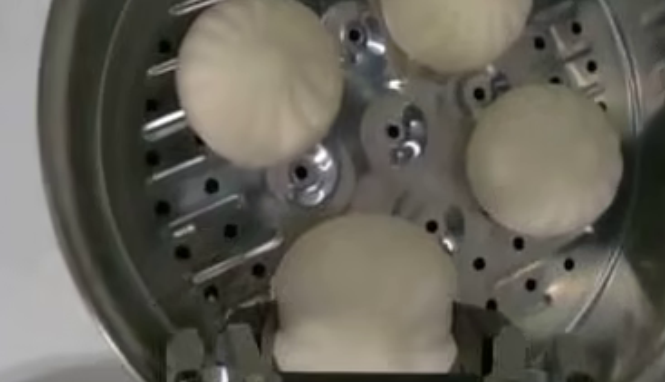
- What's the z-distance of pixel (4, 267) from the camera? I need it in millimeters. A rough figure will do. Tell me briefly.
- Depth: 402 mm.
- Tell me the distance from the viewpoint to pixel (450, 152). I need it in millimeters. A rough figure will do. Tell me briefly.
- Approximately 307 mm.
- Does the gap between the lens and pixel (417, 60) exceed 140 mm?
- Yes.
